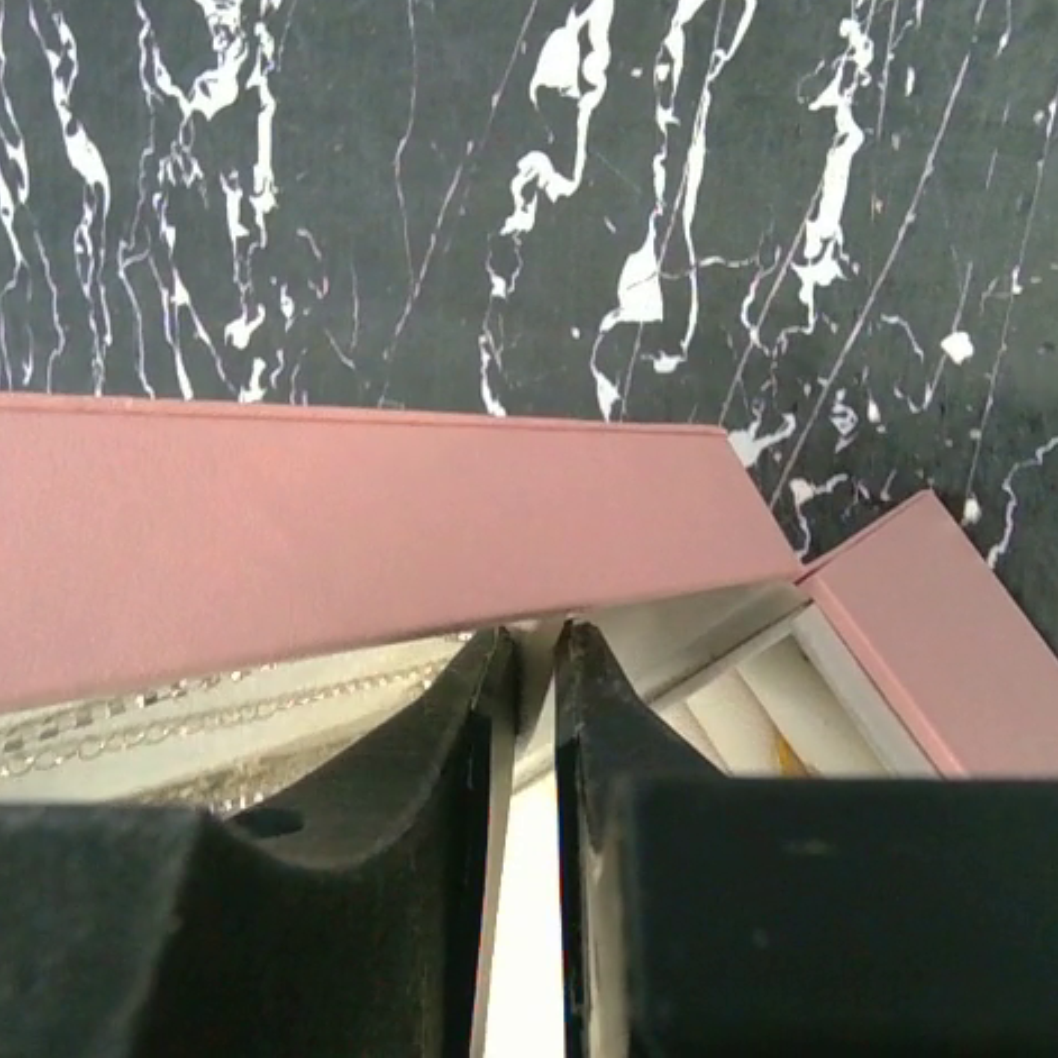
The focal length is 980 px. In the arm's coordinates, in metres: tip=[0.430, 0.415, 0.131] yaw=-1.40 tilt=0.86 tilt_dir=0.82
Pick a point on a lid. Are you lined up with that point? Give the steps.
Lid: at (147, 544)
Going straight down, the gripper lands at: (806, 518)
Error right in the image ≈ -0.013 m
Error up in the image ≈ 0.025 m (measured parallel to the ground, though from here the point appears below the landing spot)
Image right, in the arm's axes = (cos(yaw), sin(yaw)) = (cos(-1.40), sin(-1.40)) = (0.170, -0.985)
Image up, in the arm's axes = (-sin(yaw), cos(yaw)) = (0.985, 0.170)
Move = error right · image right + error up · image up = -0.013 · (0.170, -0.985) + 0.025 · (0.985, 0.170) = (0.022, 0.017) m
Goal = tip + move = (0.430, 0.415) + (0.022, 0.017) = (0.452, 0.432) m
Length of the move = √(0.022² + 0.017²) = 0.028 m
Lined up (within 0.02 m)? 0.028 ≥ 0.02, so no
